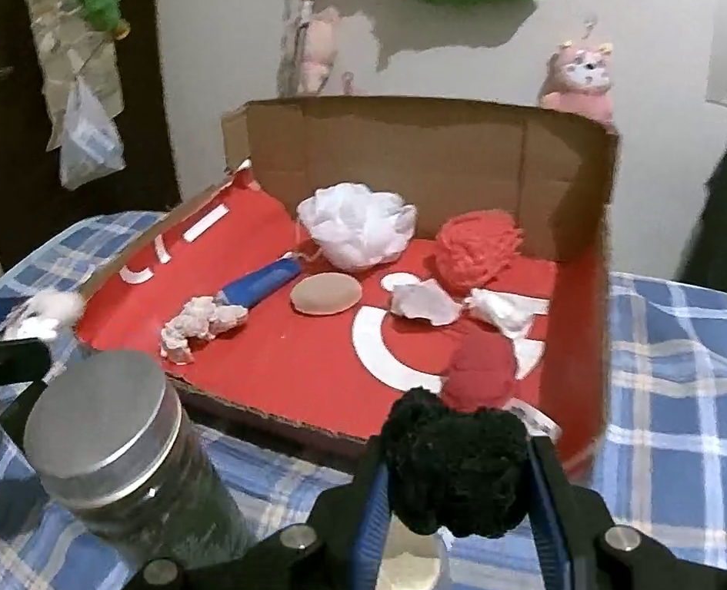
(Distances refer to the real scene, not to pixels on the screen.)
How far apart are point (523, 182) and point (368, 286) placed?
6.21 inches

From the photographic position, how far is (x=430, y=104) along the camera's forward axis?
1.235 ft

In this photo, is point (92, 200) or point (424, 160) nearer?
point (424, 160)

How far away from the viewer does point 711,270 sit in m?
0.96

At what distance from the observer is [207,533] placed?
5.74 inches

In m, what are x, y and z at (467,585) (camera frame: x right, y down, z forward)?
(0.042, 0.132, 0.181)

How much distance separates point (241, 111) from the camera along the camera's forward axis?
1.475ft

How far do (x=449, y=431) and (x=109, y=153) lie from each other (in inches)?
56.14

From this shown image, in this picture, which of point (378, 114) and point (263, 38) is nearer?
point (378, 114)

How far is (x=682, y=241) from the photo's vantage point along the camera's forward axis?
112.1cm

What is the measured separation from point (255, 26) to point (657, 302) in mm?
1410

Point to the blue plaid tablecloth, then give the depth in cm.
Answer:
(725, 411), 23.3 cm

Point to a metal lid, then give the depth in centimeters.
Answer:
[109, 435], 11.7 centimeters

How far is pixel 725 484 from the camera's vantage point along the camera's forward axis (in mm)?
194

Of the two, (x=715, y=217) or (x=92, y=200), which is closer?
(x=715, y=217)

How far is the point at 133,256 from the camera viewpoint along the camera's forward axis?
36.0 cm

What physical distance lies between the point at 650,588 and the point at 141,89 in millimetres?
1798

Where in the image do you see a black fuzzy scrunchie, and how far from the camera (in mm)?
[451,466], 98 mm

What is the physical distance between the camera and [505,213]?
38.7cm

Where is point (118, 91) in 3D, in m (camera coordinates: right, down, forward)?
(-0.850, -0.679, 1.331)
